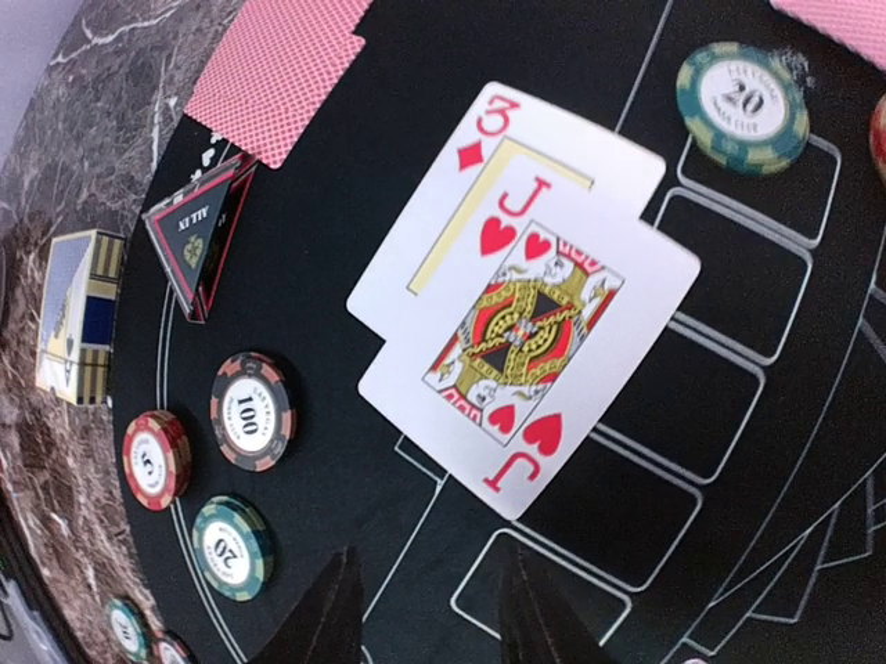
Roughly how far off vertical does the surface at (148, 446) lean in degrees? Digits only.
88
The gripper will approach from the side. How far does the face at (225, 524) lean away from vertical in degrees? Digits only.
89
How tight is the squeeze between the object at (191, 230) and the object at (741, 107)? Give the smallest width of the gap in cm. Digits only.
15.4
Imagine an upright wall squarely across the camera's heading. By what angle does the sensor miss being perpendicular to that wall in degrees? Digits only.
22
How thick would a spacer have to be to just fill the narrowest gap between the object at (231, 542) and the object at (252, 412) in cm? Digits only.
1.5
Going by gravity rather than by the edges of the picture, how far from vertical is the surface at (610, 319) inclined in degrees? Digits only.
90
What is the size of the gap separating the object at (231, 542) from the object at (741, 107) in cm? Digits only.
18.4
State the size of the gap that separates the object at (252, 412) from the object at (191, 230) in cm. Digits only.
2.7
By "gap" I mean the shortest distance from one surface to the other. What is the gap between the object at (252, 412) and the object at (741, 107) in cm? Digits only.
14.3
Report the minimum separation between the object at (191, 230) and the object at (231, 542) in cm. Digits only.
6.9
